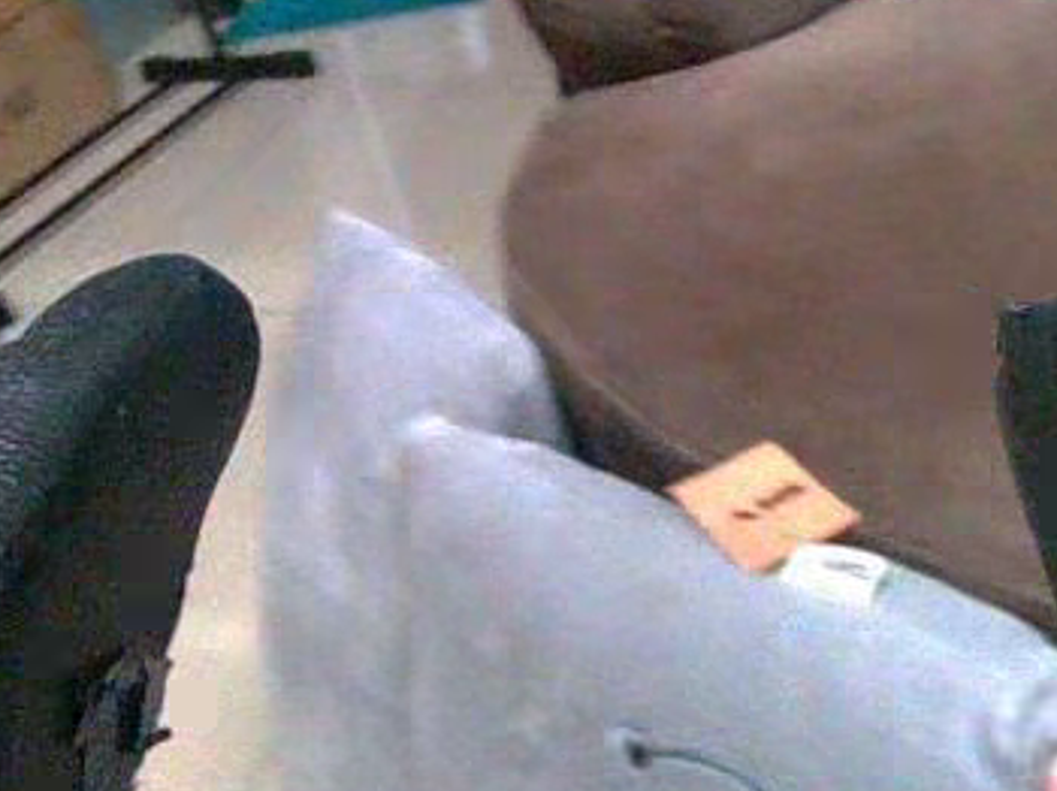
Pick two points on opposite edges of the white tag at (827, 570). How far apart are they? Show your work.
Physical size ≈ 2.8 cm
Edges: (789, 561), (880, 583)
Apparent size = √((880 - 789)² + (583 - 561)²) = 94 px
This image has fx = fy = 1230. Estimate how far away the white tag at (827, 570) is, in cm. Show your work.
Distance = focal length × physical size / apparent size = 1230 × 2.8 / 94 = 36.6 cm
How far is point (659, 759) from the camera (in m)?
0.368
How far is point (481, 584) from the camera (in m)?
0.442
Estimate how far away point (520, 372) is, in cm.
53.1
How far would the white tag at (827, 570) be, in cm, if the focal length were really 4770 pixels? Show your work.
Distance = focal length × physical size / apparent size = 4770 × 2.8 / 94 = 142.1 cm
